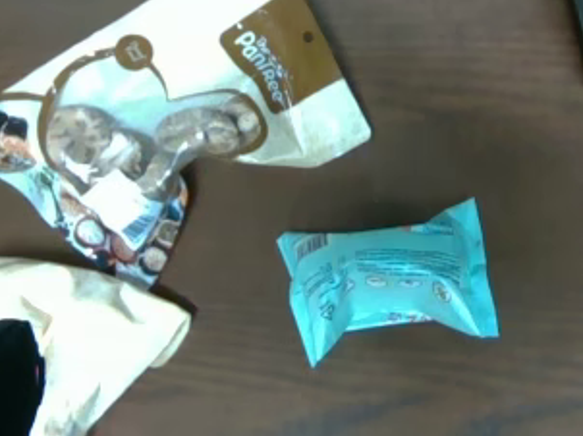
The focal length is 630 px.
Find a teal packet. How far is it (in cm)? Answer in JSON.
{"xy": [394, 276], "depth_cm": 34.4}
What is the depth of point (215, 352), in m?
0.382
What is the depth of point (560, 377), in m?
0.347
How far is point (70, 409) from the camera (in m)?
0.349
